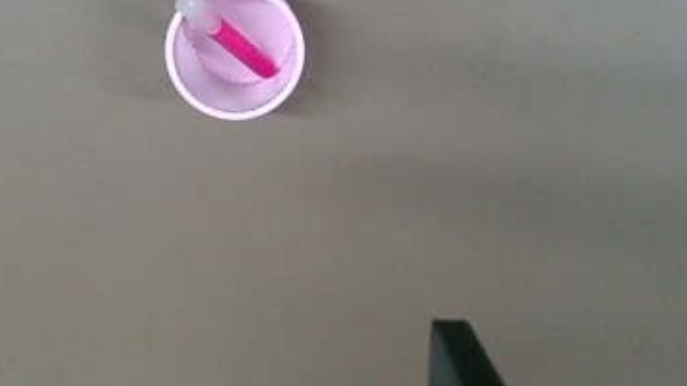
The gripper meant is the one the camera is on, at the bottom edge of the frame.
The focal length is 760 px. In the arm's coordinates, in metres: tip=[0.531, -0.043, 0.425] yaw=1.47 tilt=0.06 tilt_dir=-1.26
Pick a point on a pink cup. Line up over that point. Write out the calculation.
Pink cup: pixel (216, 84)
Where the gripper would land: (274, 101)
Gap right in the picture ≈ -0.042 m
Gap up in the picture ≈ 0.018 m
Picture right, in the arm's axes = (cos(yaw), sin(yaw)) = (cos(1.47), sin(1.47)) = (0.101, 0.995)
Picture up, in the arm's axes = (-sin(yaw), cos(yaw)) = (-0.995, 0.101)
Move = gap right * picture right + gap up * picture up = -0.042 * (0.101, 0.995) + 0.018 * (-0.995, 0.101) = (-0.022, -0.040) m
Goal = tip + move = (0.531, -0.043) + (-0.022, -0.040) = (0.509, -0.083) m
Length of the move = sqrt((-0.022)^2 + (-0.040)^2) = 0.046 m
Lined up before moving (within 0.02 m)? 0.046 >= 0.02, so no
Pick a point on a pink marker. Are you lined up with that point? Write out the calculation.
Pink marker: pixel (206, 22)
Where the gripper would land: (274, 101)
Gap right in the picture ≈ -0.039 m
Gap up in the picture ≈ 0.065 m
Picture right, in the arm's axes = (cos(yaw), sin(yaw)) = (cos(1.47), sin(1.47)) = (0.101, 0.995)
Picture up, in the arm's axes = (-sin(yaw), cos(yaw)) = (-0.995, 0.101)
Move = gap right * picture right + gap up * picture up = -0.039 * (0.101, 0.995) + 0.065 * (-0.995, 0.101) = (-0.069, -0.032) m
Goal = tip + move = (0.531, -0.043) + (-0.069, -0.032) = (0.462, -0.075) m
Length of the move = sqrt((-0.069)^2 + (-0.032)^2) = 0.076 m
Lined up (within 0.02 m)? 0.076 >= 0.02, so no
